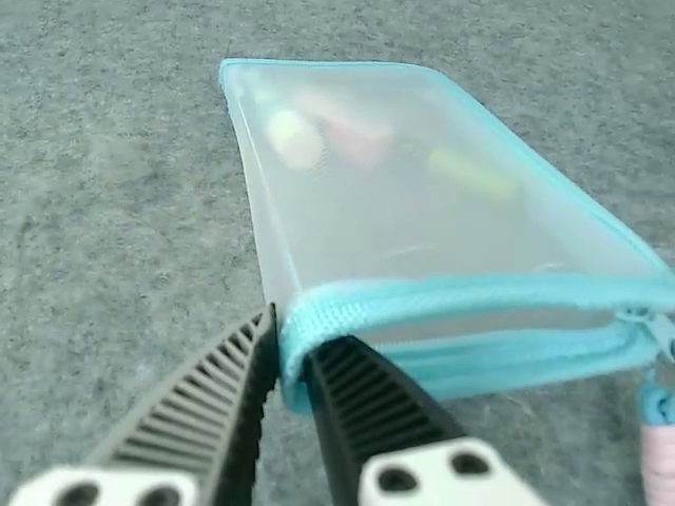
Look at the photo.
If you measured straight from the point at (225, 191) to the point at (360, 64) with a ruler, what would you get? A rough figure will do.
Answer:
Around 121 millimeters.
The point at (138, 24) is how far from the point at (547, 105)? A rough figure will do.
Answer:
Around 248 millimeters.
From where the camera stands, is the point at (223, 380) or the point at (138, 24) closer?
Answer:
The point at (223, 380).
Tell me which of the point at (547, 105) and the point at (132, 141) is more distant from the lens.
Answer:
The point at (547, 105).
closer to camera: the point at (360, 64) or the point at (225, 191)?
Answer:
The point at (225, 191).
